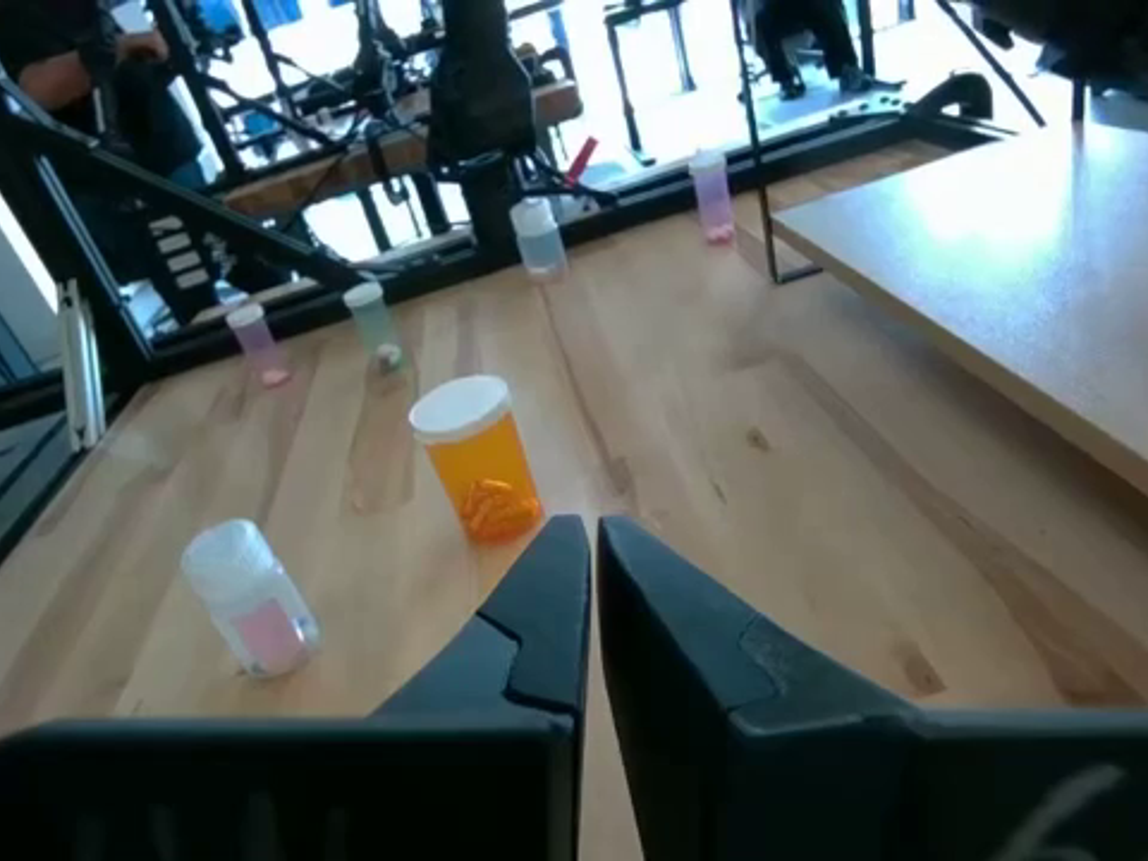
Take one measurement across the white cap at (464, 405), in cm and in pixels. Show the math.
Real size ≈ 4.5 cm
Edges: (413, 431), (505, 385)
Apparent size = √((505 - 413)² + (431 - 385)²) = 103 px
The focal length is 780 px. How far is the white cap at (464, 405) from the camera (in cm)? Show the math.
Distance from the camera = focal length × real size / apparent size = 780 × 4.5 / 103 = 34.1 cm
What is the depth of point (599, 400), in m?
0.440
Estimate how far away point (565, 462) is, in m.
0.395
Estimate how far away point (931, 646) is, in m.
0.244
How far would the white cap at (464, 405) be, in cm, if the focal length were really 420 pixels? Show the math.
Distance from the camera = focal length × real size / apparent size = 420 × 4.5 / 103 = 18.3 cm
